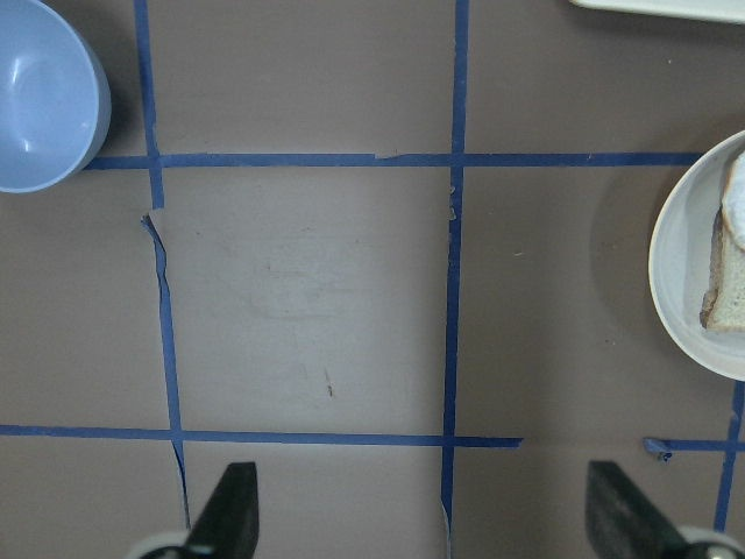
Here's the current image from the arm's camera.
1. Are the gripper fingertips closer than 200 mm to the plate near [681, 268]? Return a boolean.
False
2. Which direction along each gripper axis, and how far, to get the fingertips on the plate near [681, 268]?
225 mm right, 38 mm up and 270 mm forward
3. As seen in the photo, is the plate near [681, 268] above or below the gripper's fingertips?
Above
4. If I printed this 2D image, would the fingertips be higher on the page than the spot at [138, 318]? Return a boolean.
False
